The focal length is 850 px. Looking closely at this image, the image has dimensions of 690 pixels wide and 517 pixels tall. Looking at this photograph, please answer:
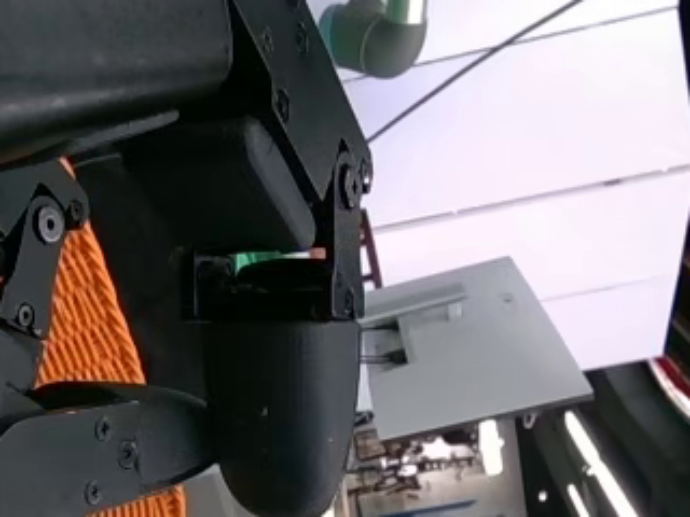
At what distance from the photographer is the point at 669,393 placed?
5.699 meters

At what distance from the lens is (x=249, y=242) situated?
126 mm

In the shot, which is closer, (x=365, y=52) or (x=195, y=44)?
(x=195, y=44)

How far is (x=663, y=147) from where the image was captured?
2148 mm

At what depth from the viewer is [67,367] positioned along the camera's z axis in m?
0.492

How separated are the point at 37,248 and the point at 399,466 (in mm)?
5536

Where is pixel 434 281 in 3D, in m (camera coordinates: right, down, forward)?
(0.176, 0.048, 1.739)

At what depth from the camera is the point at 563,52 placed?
6.816 ft

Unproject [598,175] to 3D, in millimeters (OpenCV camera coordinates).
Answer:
(610, -199, 2143)

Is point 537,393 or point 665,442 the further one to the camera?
point 665,442

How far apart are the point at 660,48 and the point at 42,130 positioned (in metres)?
2.223

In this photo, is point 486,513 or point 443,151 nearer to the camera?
point 443,151

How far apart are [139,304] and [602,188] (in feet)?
4.803

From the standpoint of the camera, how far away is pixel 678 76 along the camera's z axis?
6.978 feet

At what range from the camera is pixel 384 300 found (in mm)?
1694

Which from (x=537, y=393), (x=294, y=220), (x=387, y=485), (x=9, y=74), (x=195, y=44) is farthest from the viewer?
(x=387, y=485)

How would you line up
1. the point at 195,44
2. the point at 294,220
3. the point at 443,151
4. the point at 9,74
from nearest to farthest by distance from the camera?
1. the point at 9,74
2. the point at 195,44
3. the point at 294,220
4. the point at 443,151

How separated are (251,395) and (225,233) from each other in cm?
2.8

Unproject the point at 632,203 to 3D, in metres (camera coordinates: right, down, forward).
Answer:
(0.711, -0.134, 2.198)

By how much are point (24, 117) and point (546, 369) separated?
146.8 centimetres

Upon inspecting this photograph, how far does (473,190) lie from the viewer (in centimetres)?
212.4

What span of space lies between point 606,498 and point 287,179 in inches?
238.07

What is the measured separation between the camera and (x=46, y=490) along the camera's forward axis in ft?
0.336
